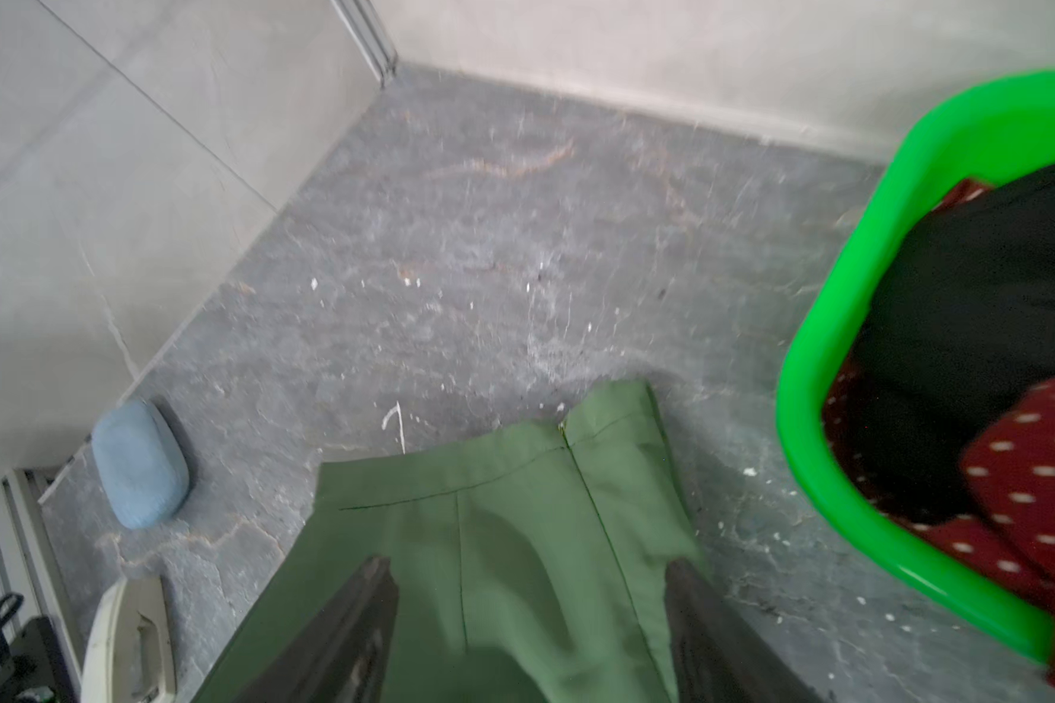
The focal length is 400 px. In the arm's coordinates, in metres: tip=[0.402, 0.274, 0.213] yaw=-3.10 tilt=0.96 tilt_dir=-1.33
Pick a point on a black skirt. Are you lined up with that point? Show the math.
Black skirt: at (998, 300)
Where the gripper would land if lowered vertically: (609, 568)
Offset right in the picture ≈ 0.193 m
Offset up in the picture ≈ 0.105 m
Picture right, in the arm's axes = (cos(yaw), sin(yaw)) = (cos(-3.10), sin(-3.10)) = (-0.999, -0.042)
Picture up, in the arm's axes = (-sin(yaw), cos(yaw)) = (0.042, -0.999)
Move = offset right * picture right + offset up * picture up = 0.193 * (-0.999, -0.042) + 0.105 * (0.042, -0.999) = (-0.188, -0.113) m
Target = tip + move = (0.402, 0.274) + (-0.188, -0.113) = (0.214, 0.161) m
Length of the move = sqrt((-0.188)^2 + (-0.113)^2) = 0.219 m
Lined up (within 0.02 m)? 0.219 >= 0.02, so no
